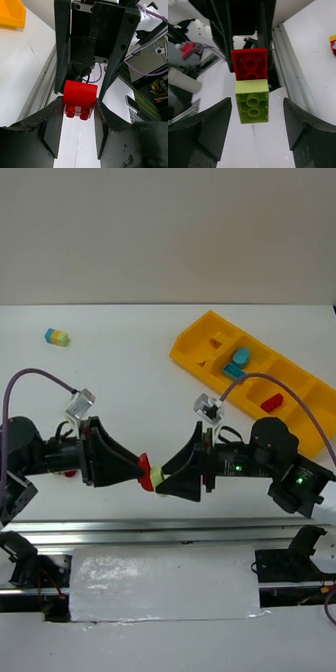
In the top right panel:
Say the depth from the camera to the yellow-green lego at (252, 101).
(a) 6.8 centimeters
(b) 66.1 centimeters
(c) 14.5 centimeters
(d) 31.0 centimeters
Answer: c
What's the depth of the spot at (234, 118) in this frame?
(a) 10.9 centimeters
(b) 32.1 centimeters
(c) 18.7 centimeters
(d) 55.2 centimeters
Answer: d
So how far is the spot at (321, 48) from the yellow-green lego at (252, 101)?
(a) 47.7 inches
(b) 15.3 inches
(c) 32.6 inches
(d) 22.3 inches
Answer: b
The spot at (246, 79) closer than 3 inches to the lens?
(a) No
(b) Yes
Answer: a
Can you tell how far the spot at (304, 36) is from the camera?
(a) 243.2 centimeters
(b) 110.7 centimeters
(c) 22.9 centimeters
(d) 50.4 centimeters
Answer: d
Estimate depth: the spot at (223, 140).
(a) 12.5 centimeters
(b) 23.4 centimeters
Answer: a
